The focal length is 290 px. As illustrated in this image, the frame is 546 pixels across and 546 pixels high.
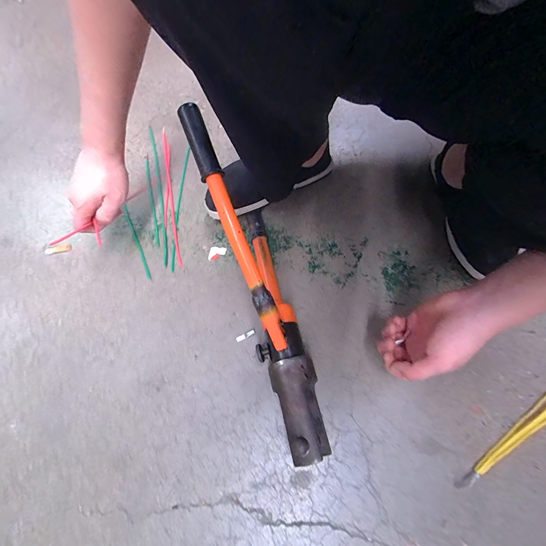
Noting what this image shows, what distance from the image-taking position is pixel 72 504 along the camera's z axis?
14.87 inches

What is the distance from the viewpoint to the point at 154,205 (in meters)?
0.574

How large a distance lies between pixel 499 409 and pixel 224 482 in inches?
15.18

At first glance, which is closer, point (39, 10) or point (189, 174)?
point (189, 174)

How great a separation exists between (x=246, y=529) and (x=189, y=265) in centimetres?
38.7

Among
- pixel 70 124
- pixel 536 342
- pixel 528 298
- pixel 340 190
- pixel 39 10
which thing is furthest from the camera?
pixel 39 10

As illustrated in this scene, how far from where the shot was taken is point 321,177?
22.83 inches

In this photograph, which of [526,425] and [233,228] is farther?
[526,425]

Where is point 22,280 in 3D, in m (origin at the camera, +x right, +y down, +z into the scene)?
(-0.444, 0.013, 0.512)

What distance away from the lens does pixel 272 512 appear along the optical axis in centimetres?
36.9

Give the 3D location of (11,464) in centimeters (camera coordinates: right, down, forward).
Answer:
(-35.7, 26.1, 39.5)

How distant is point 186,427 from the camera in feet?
1.335

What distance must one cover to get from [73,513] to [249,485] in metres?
0.229

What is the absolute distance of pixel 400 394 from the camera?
1.353ft

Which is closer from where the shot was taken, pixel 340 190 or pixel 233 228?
pixel 233 228

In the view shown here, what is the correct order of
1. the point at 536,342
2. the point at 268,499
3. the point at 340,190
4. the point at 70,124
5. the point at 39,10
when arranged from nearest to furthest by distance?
the point at 268,499 → the point at 536,342 → the point at 340,190 → the point at 70,124 → the point at 39,10

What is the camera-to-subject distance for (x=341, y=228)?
0.542 m

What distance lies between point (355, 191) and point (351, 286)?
20.9 cm

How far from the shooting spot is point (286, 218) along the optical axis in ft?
1.840

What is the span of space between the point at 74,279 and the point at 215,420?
0.349 metres

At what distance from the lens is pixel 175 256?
0.524m

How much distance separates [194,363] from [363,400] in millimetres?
257

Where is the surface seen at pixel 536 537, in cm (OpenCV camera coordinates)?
(30.3, 30.4, 33.4)
